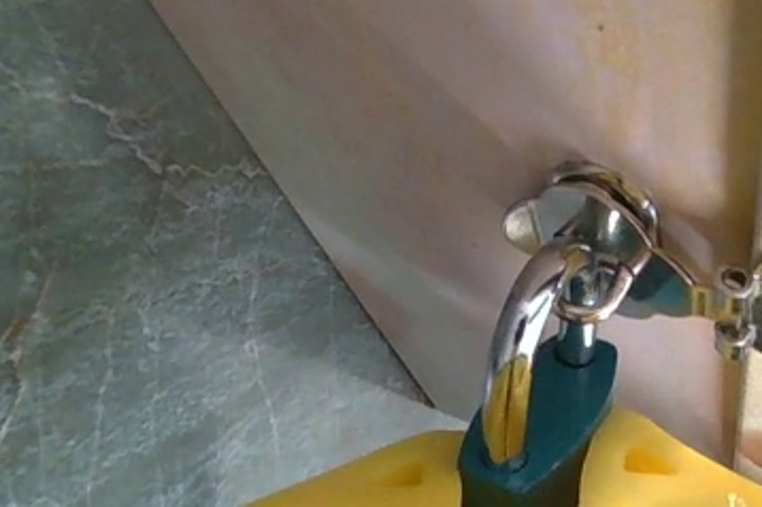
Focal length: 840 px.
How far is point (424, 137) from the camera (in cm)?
9.1
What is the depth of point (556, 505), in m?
0.08
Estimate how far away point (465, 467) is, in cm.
8.0
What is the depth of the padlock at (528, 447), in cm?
8.3
